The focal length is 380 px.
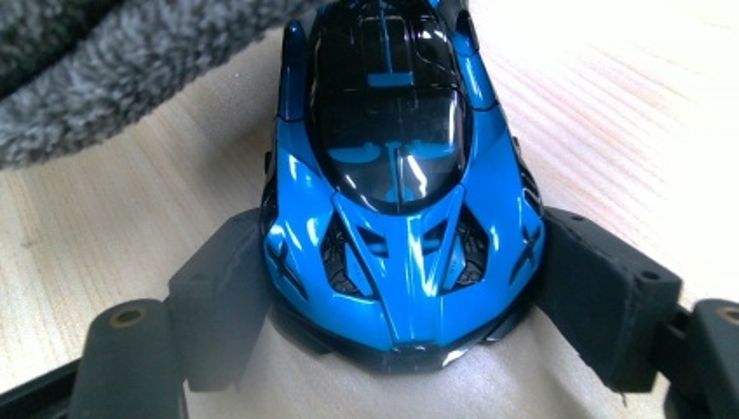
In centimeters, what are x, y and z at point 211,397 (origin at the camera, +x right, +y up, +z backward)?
(-3.8, -4.5, -9.1)

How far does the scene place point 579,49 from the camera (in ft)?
0.503

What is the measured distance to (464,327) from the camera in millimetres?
83

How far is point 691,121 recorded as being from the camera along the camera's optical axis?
0.438 ft

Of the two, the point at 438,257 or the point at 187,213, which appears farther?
the point at 187,213

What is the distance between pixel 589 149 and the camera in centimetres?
12.8

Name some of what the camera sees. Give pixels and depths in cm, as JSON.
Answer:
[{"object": "blue toy car", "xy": [396, 175], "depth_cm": 8.2}]

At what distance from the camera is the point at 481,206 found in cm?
7.9

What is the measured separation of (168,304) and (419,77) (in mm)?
69

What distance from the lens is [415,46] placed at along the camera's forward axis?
90mm

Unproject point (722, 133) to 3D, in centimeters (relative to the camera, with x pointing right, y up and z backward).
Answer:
(12.3, 2.6, -13.0)

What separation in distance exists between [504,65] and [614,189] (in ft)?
0.208

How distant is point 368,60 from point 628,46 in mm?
129

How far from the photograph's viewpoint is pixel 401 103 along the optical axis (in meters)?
0.086

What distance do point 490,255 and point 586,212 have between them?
59 mm

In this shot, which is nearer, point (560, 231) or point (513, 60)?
point (560, 231)

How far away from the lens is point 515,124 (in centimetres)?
13.3

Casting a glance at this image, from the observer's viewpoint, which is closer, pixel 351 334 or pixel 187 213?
pixel 351 334
